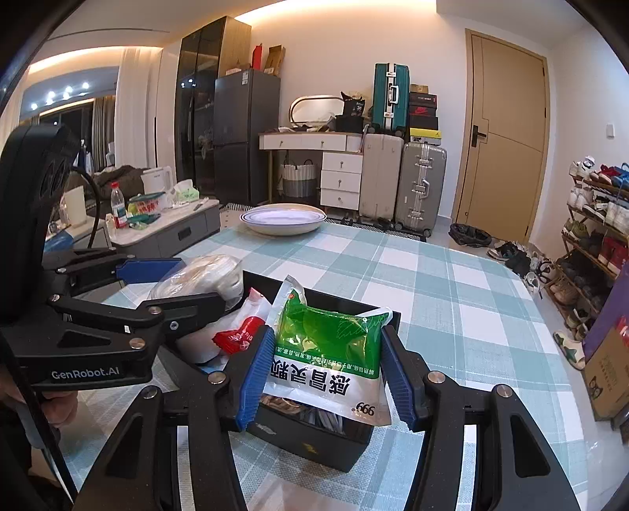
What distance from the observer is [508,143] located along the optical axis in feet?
5.02

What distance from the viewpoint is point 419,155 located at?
1.55 meters

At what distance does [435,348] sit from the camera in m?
0.25

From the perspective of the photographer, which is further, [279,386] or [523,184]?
[523,184]

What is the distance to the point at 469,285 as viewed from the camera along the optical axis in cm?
38.0

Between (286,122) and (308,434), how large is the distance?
2.70 metres

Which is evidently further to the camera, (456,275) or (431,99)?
(431,99)

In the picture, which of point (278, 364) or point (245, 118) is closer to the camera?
point (278, 364)

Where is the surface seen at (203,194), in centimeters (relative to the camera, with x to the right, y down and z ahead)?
(-147.9, -94.1, 253.9)

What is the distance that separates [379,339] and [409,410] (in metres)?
0.04

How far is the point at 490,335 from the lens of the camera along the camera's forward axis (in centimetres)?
27.1

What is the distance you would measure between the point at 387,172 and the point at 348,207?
0.46 metres

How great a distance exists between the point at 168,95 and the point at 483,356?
3668 mm

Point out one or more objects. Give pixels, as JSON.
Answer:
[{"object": "rope bag", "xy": [205, 275]}]

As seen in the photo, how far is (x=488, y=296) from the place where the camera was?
13.98 inches

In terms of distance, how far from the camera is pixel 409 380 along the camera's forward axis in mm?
76

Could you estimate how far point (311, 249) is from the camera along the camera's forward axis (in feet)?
1.52

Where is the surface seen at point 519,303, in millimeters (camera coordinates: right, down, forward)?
(354, 57, 336)
